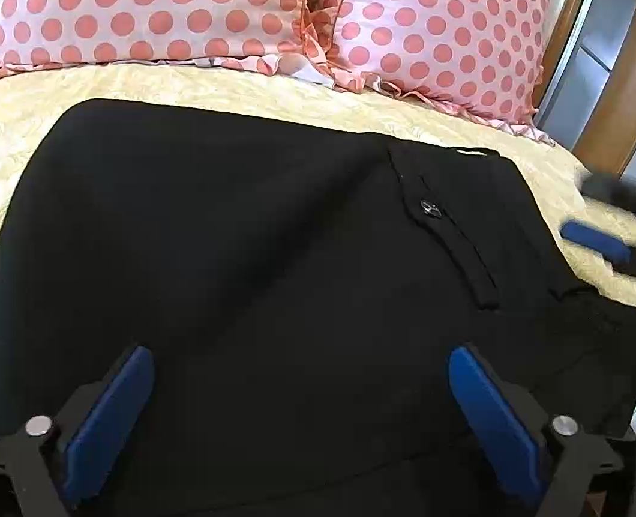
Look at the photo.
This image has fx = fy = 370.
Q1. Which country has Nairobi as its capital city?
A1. Nairobi is the capital of Kenya.

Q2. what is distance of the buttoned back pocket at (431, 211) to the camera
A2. 197 mm.

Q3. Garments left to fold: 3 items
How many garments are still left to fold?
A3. There are 3 items left to fold.

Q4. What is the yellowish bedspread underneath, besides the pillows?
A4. A black garment

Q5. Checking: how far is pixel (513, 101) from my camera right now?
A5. 517 mm.

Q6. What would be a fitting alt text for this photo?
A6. Blue-padded gripper fingers reach toward a dark garment laid out on a bed.

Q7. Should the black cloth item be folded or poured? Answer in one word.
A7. Folded

